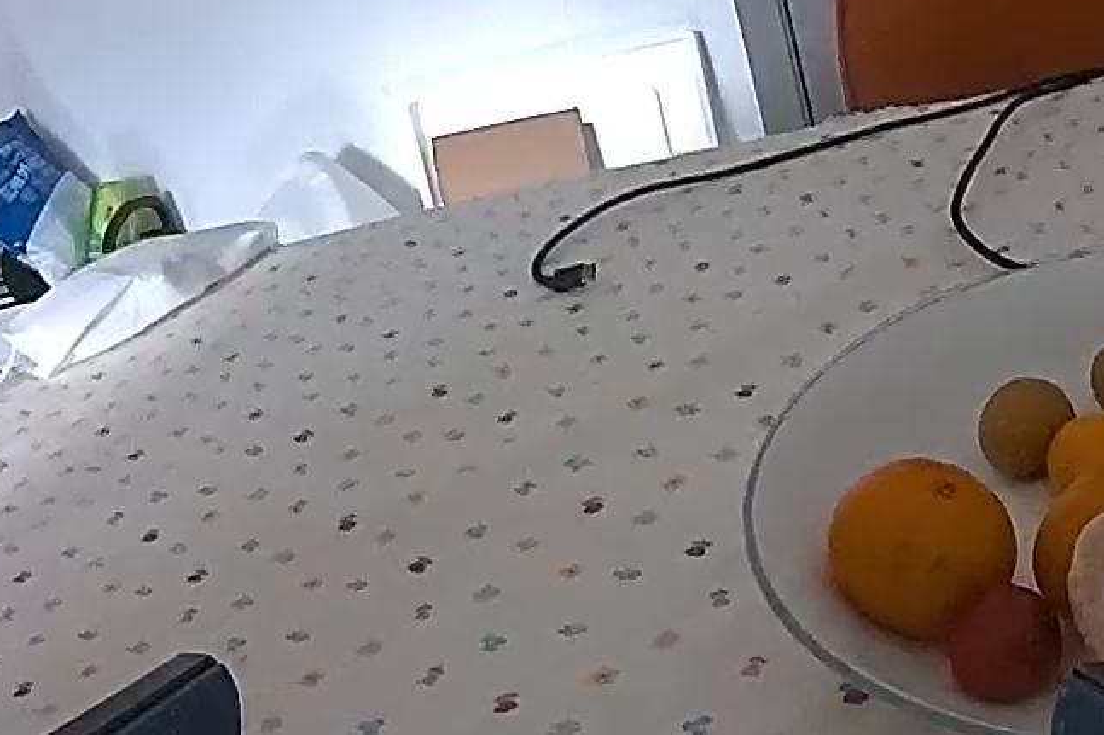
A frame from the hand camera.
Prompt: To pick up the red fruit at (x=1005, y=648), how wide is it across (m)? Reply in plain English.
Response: Measured across, the red fruit at (x=1005, y=648) comes to 0.024 m.

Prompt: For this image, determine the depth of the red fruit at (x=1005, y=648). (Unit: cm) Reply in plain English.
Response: In camera coordinates, the red fruit at (x=1005, y=648) has a depth of 25.5 cm.

